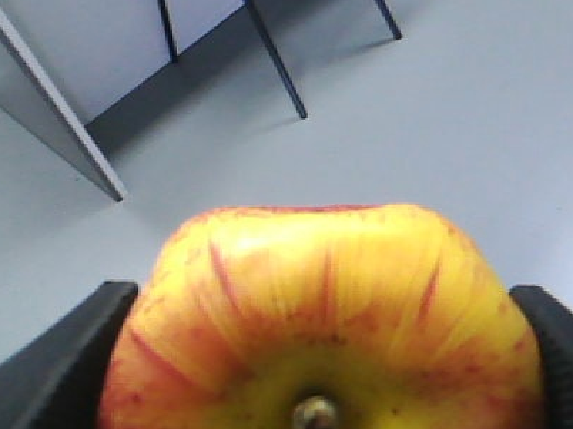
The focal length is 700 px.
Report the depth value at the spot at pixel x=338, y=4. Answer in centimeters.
Depth: 199.1 centimeters.
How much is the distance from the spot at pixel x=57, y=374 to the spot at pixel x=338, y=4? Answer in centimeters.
Somewhere around 201.2 centimeters.
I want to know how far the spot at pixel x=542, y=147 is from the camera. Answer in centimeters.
It's 147.7 centimeters away.
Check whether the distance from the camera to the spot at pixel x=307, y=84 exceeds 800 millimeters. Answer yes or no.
yes
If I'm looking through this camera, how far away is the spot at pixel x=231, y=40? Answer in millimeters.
I'd estimate 2019 millimeters.
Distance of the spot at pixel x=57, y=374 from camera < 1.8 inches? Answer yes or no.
no
